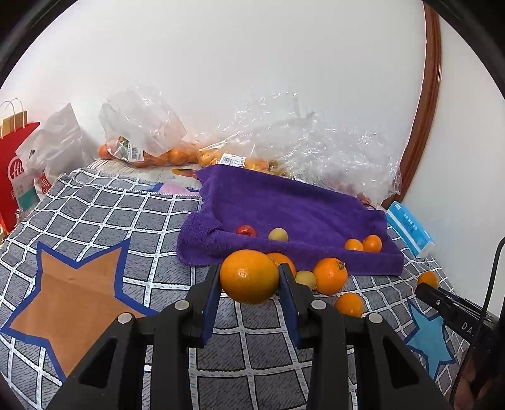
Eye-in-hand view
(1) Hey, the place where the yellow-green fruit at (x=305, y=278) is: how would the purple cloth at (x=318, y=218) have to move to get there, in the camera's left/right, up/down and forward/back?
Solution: Left 2.7 inches, then down 2.4 inches, then back 6.2 inches
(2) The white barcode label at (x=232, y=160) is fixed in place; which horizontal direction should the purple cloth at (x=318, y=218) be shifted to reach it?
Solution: Left
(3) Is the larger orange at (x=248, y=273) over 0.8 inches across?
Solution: Yes
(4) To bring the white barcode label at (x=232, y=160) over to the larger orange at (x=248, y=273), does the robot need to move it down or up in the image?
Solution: Down
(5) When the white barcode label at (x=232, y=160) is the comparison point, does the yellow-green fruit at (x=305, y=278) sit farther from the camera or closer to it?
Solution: Closer
